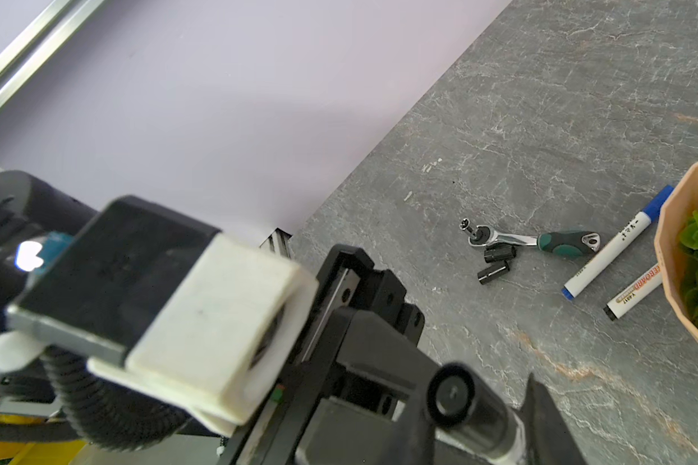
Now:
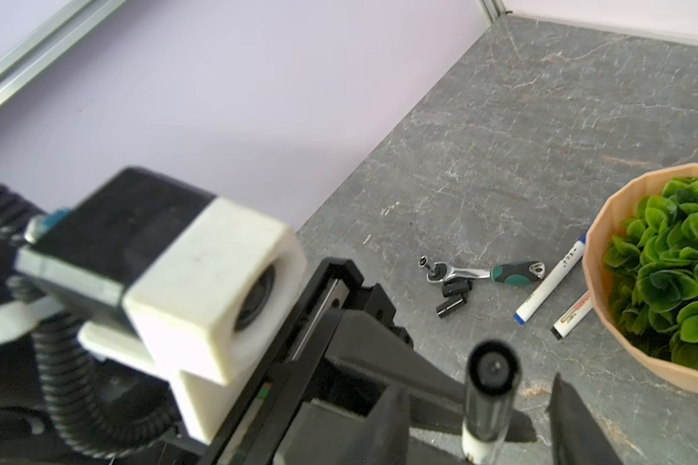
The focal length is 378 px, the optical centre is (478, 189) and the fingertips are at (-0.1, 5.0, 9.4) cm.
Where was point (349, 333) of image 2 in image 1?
[359, 339]
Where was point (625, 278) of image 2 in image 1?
out of view
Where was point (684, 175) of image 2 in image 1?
out of view
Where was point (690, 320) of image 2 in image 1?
out of view
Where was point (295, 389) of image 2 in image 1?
[310, 390]
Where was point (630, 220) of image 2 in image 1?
out of view
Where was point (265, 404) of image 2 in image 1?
[280, 407]
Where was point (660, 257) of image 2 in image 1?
out of view
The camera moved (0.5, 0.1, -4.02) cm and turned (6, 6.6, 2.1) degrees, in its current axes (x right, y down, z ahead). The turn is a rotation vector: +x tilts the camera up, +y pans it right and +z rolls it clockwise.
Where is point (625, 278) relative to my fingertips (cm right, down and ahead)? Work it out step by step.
In image 1: out of view, so can't triangulate
Depth: about 28.2 cm
Right of the camera: about 11.0 cm
Down from the camera: about 6.2 cm
Offset = (right, down, depth) - fingertips = (11.0, 6.2, 28.2) - (-0.1, 5.0, 9.4) = (11.1, 1.2, 18.8) cm
Between the fingers? no
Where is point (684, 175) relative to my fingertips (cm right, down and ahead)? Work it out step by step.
In image 1: out of view, so can't triangulate
Depth: about 27.8 cm
Right of the camera = (x - centre x) * depth / focal length = (684 - 478) * 27.8 / 378 = 15.2 cm
Down from the camera = (y - centre y) * depth / focal length = (175 - 189) * 27.8 / 378 = -1.0 cm
Offset = (right, down, depth) - fingertips = (15.2, -1.0, 27.8) - (-0.1, 5.0, 9.4) = (15.3, -6.0, 18.4) cm
Between the fingers? no
